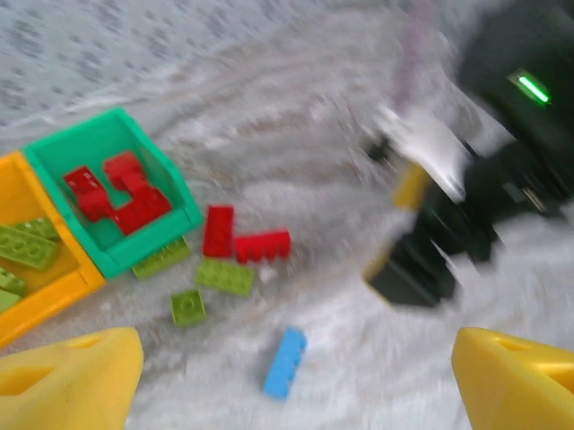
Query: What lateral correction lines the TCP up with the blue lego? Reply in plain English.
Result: The side offset from the fingertips to the blue lego works out to 1.3 cm to the left.
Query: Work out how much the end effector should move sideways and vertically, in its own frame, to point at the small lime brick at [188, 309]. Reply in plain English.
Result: The in-plane displacement from the gripper axis to the small lime brick at [188, 309] amounts to 11.1 cm to the left and 17.5 cm down.
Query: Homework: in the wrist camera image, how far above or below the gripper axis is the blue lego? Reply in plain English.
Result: In the gripper frame, the vertical correction needed to align with the blue lego is 20.3 cm down.
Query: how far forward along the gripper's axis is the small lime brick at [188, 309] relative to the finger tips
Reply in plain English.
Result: Measured along the approach axis, the fingertips are short of the small lime brick at [188, 309] by 21.8 cm.
